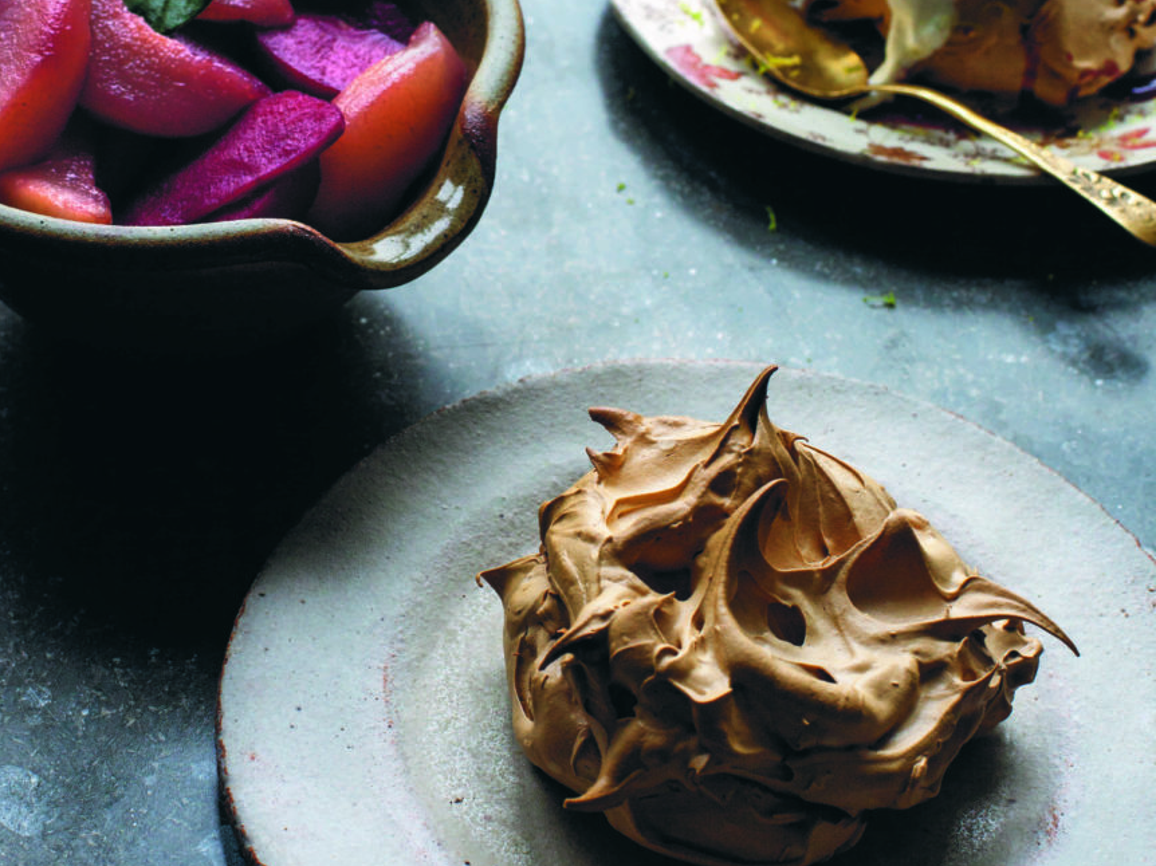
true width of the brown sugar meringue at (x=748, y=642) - 11 centimetres
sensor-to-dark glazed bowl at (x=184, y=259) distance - 45 centimetres
